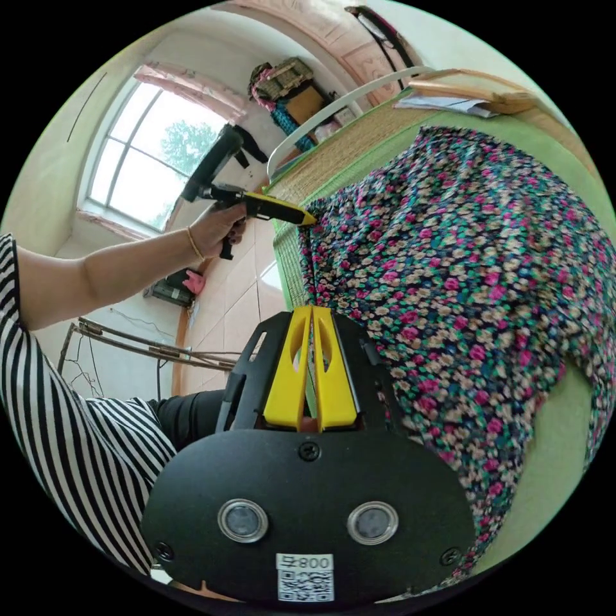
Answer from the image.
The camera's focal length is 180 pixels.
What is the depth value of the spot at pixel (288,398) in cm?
6.6
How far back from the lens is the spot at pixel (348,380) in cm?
7.3
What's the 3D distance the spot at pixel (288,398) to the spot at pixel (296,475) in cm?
3.1
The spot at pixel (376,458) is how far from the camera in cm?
4.2
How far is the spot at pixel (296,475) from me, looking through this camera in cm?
3.8
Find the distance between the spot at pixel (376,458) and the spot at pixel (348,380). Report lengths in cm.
3.5
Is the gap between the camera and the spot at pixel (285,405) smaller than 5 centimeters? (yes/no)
No.
